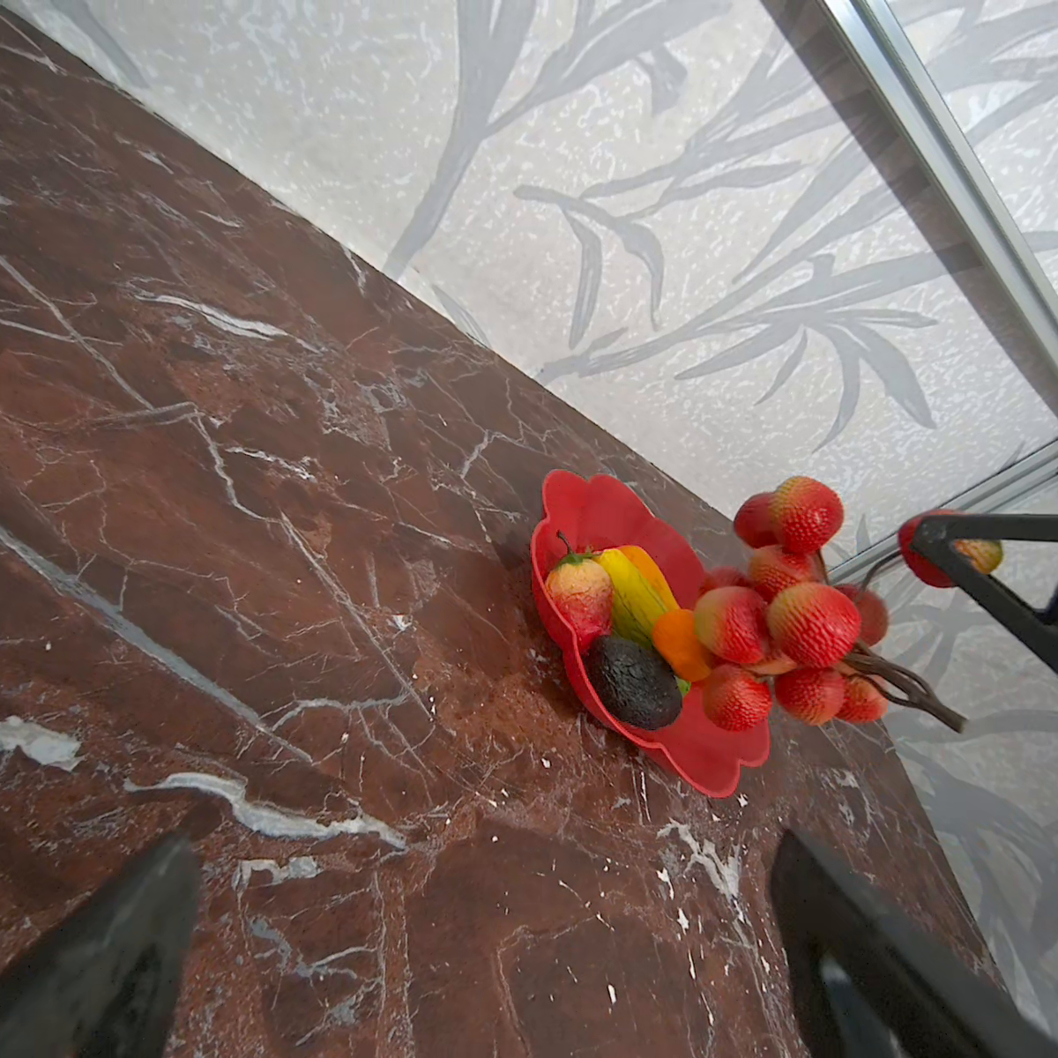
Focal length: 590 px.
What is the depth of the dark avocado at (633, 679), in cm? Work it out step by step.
Real size: about 6.9 cm
Opposite edges: (609, 635), (660, 727)
Size in pixels = sqrt((660 - 609)^2 + (727 - 635)^2) = 105 px
Distance from the camera = focal length * real size / size in pixels = 590 * 6.9 / 105 = 38.8 cm
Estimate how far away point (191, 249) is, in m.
0.420
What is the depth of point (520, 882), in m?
0.317
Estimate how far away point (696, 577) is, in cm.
55.2
